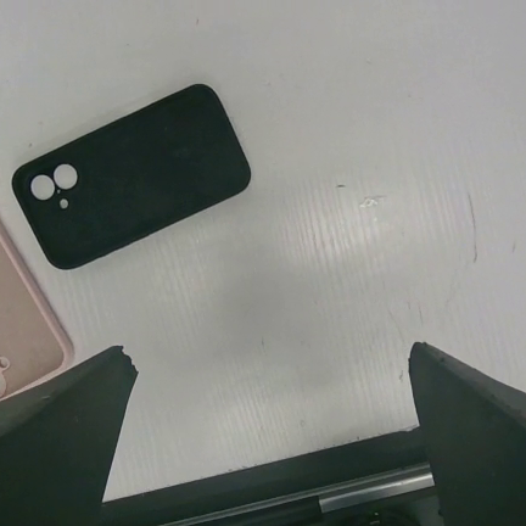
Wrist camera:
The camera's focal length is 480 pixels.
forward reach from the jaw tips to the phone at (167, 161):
19.2 centimeters
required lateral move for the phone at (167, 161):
Left
